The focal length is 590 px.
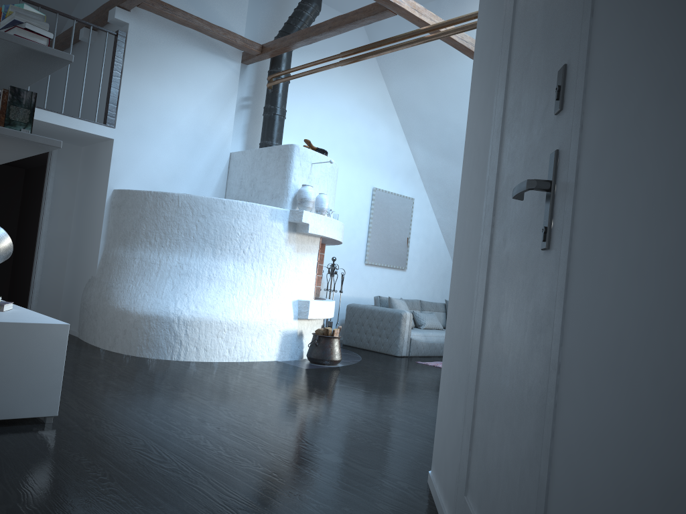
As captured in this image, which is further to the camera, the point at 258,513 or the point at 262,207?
the point at 262,207

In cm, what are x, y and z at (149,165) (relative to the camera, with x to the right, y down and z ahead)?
(-212, -100, 651)

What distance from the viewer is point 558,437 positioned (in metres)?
1.09

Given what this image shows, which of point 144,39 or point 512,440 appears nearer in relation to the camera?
point 512,440

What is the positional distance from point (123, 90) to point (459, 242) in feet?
16.1

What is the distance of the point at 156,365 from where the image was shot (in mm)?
5066

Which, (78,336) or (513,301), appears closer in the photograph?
(513,301)

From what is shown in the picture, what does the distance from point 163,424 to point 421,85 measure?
6953 mm

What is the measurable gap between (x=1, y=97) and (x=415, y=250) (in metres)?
7.64

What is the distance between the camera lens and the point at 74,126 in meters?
5.95

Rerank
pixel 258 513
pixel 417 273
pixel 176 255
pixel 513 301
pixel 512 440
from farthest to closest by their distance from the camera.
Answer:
1. pixel 417 273
2. pixel 176 255
3. pixel 258 513
4. pixel 513 301
5. pixel 512 440

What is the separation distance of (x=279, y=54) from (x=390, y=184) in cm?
311

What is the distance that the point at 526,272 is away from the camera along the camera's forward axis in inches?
57.5

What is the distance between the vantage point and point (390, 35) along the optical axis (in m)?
8.69

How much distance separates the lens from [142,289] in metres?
5.66

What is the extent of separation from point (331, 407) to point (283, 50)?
14.7 ft

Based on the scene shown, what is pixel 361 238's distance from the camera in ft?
29.7

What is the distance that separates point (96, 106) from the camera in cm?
613

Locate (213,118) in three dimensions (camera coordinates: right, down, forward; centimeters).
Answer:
(-153, -164, 702)

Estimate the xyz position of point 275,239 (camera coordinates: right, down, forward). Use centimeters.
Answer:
(-71, -18, 621)

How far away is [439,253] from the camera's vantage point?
34.2 ft

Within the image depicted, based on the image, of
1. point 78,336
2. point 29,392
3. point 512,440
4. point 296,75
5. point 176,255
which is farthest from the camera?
point 296,75

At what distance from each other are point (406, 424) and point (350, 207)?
532 cm
